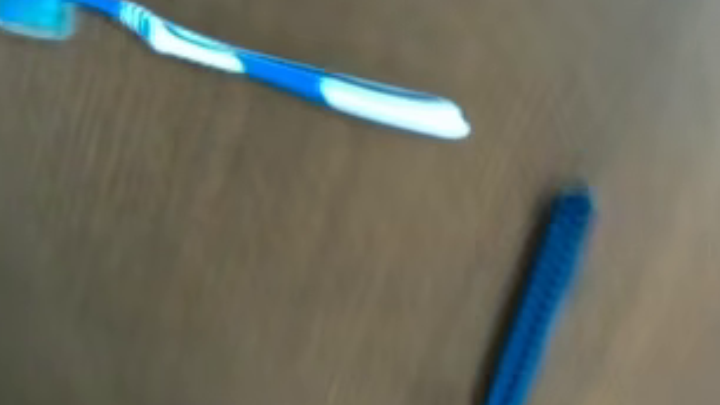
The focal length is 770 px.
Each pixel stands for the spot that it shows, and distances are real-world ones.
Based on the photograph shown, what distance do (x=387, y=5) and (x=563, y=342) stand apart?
0.439 feet

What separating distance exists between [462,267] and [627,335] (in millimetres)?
61

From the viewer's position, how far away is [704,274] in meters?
0.261

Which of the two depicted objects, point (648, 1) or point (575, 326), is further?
point (575, 326)

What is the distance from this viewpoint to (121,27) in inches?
11.37

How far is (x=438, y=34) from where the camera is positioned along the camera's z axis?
26.5cm

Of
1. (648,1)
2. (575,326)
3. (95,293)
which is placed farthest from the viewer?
(95,293)

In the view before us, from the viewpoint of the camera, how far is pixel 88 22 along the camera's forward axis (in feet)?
0.954

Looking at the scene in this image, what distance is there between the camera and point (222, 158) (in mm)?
289

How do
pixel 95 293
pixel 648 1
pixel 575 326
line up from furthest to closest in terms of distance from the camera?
pixel 95 293 → pixel 575 326 → pixel 648 1

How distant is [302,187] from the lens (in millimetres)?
284

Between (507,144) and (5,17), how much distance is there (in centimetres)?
20.2

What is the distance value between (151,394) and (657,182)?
0.211 meters

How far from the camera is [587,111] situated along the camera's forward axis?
260 millimetres

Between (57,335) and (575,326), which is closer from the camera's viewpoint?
(575,326)

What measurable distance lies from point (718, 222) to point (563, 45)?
77 millimetres

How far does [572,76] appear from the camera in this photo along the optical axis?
0.259 m

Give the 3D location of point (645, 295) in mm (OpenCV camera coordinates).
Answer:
(97, 32, 266)

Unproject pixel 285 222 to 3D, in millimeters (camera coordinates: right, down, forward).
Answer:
(-28, 7, 288)

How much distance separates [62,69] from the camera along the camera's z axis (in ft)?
0.972

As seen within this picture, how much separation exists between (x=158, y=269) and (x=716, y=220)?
0.669 feet

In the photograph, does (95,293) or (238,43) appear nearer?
(238,43)

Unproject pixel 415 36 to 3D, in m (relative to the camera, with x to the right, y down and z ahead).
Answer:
(0.019, -0.058, 0.267)
